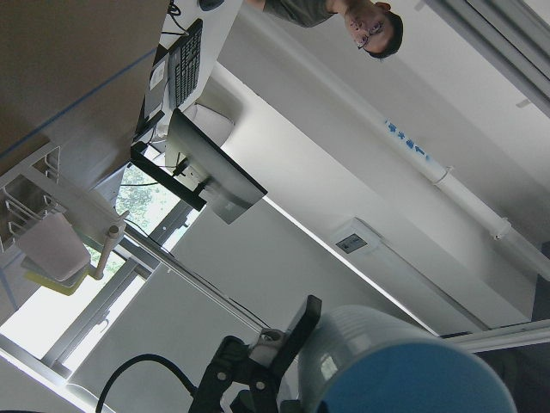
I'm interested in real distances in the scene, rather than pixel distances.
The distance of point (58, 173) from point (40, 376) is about 1941 millimetres.
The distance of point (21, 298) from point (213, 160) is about 652 millimetres.
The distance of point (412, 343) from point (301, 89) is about 2441 millimetres.
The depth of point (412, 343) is 186 millimetres.
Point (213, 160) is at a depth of 1064 millimetres.
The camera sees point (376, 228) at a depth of 2685 millimetres.
